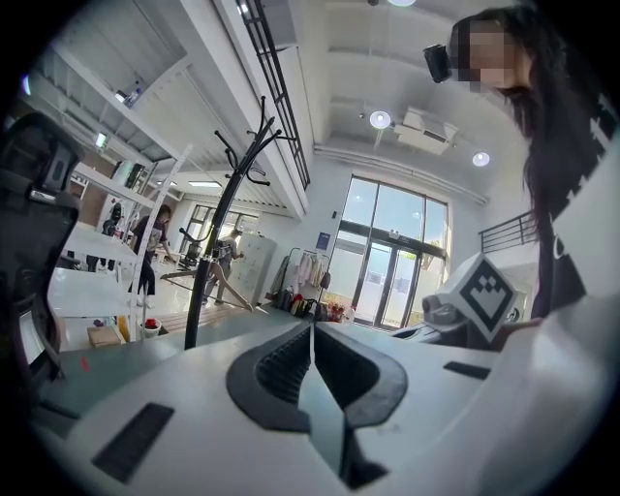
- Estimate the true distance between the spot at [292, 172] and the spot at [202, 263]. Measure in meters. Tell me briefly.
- About 2.61 m, straight-line.
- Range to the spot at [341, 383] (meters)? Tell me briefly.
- Around 0.07 m.
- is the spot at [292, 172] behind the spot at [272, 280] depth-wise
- no
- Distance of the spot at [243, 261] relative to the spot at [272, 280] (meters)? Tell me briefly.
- Straight line: 0.94 m.
